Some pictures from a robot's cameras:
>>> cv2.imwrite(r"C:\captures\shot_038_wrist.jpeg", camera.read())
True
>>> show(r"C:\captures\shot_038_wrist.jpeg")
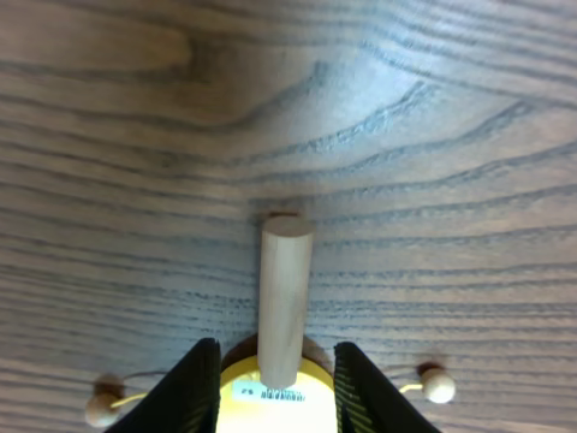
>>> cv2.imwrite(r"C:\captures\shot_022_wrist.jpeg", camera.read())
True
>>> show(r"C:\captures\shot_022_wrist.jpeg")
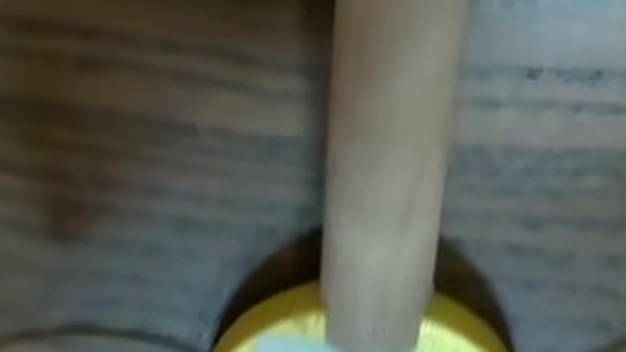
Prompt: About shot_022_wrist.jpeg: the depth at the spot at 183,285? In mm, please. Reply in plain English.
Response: 120 mm, roughly.

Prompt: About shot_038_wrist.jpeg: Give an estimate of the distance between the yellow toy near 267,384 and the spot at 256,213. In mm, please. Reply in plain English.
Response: Somewhere around 58 mm.

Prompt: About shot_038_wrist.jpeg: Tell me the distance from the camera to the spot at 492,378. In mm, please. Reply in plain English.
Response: It's about 151 mm away.

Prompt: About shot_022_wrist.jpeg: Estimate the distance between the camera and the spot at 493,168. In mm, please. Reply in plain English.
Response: Estimated at 108 mm.

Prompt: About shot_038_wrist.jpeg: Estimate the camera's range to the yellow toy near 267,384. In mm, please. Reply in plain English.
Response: 132 mm, roughly.

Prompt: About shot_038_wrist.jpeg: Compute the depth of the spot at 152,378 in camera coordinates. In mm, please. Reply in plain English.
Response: Its depth is about 146 mm.

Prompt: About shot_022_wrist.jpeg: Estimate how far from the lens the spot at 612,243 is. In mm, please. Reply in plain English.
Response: Around 111 mm.

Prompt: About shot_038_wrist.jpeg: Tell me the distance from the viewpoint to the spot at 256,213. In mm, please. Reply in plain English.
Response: It's roughly 126 mm from the lens.

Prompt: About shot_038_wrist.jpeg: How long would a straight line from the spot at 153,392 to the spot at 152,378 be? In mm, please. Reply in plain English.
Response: approx 91 mm

